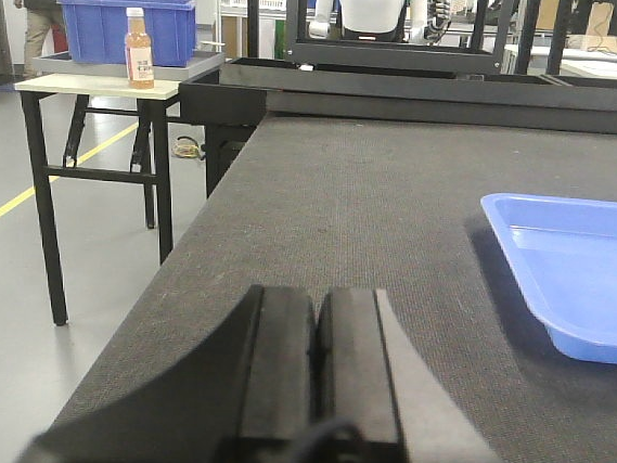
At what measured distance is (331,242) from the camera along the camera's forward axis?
19.60 inches

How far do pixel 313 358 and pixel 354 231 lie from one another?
1.420ft

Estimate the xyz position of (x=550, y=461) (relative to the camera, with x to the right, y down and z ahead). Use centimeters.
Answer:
(12.2, 11.6, 27.8)

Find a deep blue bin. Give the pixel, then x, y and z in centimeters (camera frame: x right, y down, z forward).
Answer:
(125, 28), at (-43.2, -47.9, 125.0)

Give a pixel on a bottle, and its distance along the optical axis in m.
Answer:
(138,49), 1.162 m

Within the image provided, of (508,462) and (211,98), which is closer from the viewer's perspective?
(508,462)

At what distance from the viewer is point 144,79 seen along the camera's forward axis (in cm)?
119.2

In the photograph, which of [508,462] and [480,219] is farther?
[480,219]

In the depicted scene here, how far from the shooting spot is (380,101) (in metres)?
0.922

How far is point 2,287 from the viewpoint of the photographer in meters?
2.040

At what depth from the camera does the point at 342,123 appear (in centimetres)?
92.9

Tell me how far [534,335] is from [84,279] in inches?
80.08

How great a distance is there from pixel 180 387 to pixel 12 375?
1.788 meters

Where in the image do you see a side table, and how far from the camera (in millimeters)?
(92, 87), 1190 millimeters

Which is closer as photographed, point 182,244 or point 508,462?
point 508,462

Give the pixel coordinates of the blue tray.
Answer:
[595,278]

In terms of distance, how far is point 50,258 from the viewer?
69.11 inches

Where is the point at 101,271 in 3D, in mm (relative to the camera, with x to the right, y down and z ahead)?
(-836, 161, 2175)

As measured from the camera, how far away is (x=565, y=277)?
1.499 ft

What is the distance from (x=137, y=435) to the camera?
65 millimetres

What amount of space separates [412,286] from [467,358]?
9.2 cm
